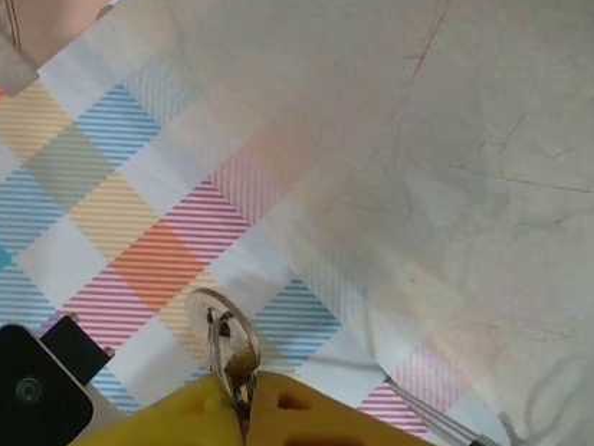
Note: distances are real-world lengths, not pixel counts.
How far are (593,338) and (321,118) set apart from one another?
119mm

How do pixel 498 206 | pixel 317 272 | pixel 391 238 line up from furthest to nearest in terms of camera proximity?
pixel 317 272
pixel 391 238
pixel 498 206

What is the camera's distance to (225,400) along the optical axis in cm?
8.1

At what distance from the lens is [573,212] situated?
0.14 metres

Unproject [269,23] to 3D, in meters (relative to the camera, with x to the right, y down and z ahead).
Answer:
(-0.010, -0.070, 0.196)

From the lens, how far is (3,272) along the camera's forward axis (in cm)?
69.2

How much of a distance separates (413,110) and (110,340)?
0.63m

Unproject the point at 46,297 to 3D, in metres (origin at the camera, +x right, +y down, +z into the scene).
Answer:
(-0.321, 0.096, 0.699)

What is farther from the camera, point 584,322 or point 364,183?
point 364,183

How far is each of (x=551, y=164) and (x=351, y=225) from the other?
0.18 m

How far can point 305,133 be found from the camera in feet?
0.84

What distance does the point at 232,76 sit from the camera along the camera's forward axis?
279 millimetres

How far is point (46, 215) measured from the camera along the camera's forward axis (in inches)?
27.83

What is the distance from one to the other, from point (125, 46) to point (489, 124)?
37.6 centimetres

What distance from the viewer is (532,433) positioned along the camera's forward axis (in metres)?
0.34

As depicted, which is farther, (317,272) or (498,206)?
(317,272)

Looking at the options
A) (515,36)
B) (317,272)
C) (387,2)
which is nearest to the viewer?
(515,36)

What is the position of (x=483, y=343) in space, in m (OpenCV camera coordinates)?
(0.089, 0.057, 0.284)

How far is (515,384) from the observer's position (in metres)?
0.29

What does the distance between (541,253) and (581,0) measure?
92 millimetres

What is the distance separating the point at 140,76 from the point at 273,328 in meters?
0.38

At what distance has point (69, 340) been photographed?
0.594 feet

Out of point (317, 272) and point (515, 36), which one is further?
point (317, 272)
